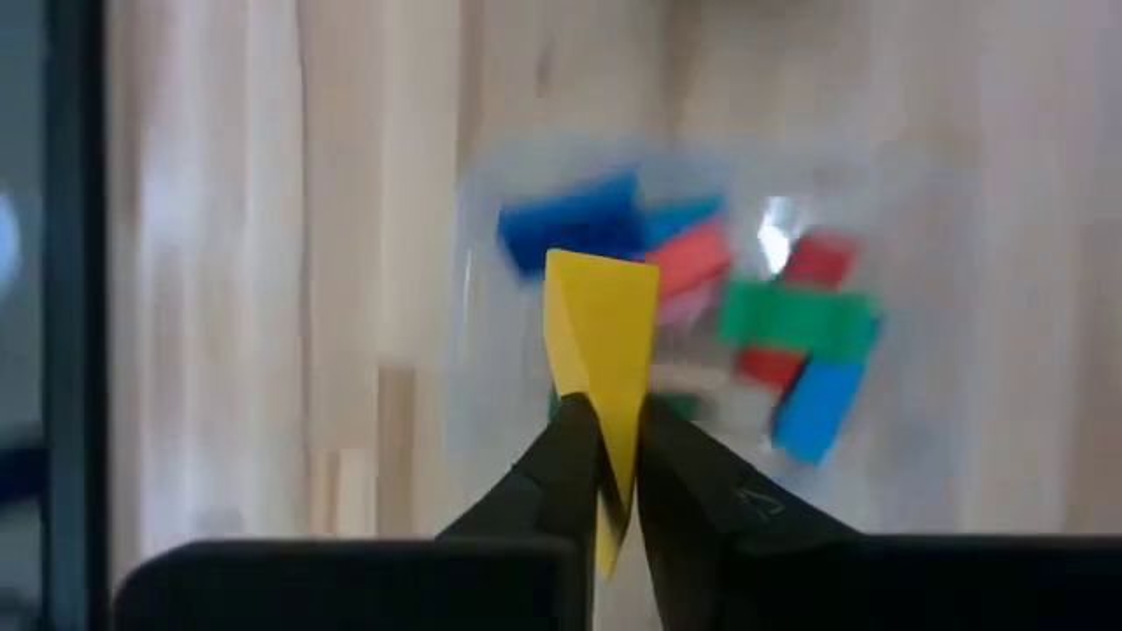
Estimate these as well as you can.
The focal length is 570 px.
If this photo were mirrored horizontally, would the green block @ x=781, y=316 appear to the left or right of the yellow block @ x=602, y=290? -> Left.
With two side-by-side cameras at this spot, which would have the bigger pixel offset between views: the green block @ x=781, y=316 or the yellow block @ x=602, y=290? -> The yellow block.
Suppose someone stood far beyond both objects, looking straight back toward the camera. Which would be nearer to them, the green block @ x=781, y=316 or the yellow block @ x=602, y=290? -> The green block.
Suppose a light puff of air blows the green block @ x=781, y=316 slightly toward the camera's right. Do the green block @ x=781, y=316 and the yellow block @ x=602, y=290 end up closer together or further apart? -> Further apart.
